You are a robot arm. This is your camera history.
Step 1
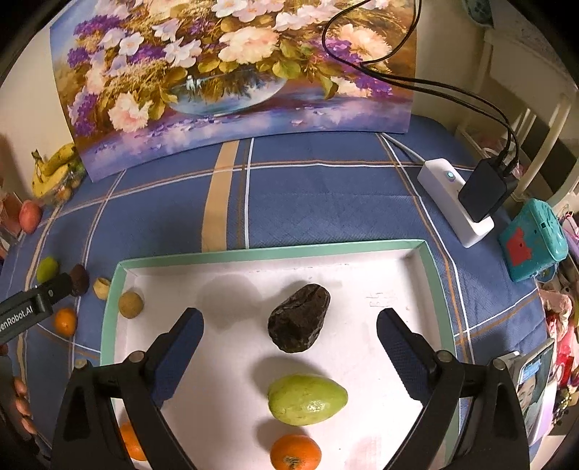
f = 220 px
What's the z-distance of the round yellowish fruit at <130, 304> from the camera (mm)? 162 mm
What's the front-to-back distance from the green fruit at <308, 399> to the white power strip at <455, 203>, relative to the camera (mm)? 82 mm
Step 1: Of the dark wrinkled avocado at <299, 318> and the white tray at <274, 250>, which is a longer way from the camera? The white tray
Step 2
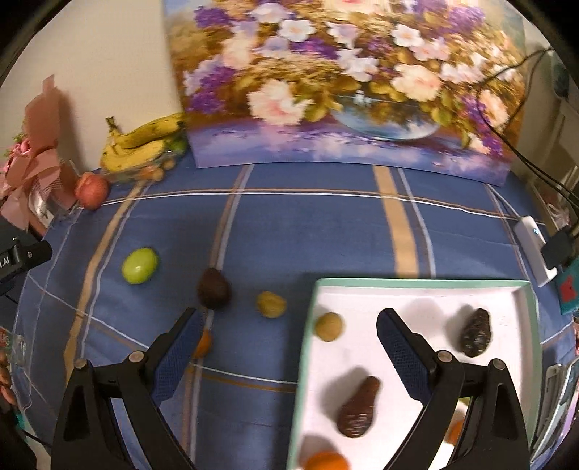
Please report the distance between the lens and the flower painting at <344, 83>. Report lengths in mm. 228 mm
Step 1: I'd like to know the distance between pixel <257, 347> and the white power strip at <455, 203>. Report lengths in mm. 250 mm
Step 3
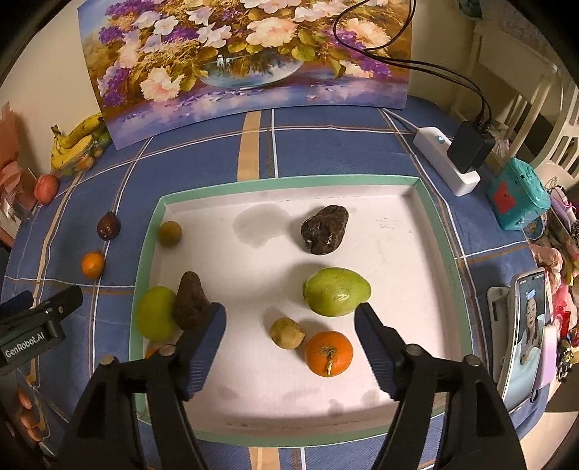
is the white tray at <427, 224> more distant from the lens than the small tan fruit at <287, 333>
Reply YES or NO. YES
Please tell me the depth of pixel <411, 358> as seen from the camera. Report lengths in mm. 65 mm
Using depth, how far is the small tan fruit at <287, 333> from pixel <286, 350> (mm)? 26 mm
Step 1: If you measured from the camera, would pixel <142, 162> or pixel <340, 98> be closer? Pixel <340, 98>
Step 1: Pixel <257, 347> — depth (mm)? 161 mm
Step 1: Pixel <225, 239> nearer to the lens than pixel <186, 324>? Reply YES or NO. NO
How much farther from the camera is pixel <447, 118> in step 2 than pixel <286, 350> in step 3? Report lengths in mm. 58 mm
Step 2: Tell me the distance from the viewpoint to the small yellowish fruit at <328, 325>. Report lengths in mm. 176 mm
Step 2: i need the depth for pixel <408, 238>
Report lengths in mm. 229 mm
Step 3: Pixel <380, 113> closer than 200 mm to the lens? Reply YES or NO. NO
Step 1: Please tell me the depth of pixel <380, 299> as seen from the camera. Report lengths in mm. 174 mm
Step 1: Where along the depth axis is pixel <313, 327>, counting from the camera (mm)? 140 mm
